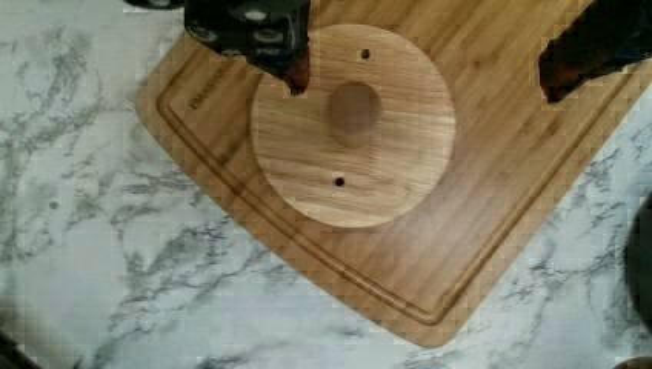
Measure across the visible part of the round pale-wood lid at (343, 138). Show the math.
Actual size ≈ 13.9 cm
Edges: (282, 194), (430, 60)
Size in pixels = √((430 − 282)² + (194 − 60)²) = 200 px
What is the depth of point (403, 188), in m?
0.33
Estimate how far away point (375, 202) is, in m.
0.33
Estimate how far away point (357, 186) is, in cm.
32.8
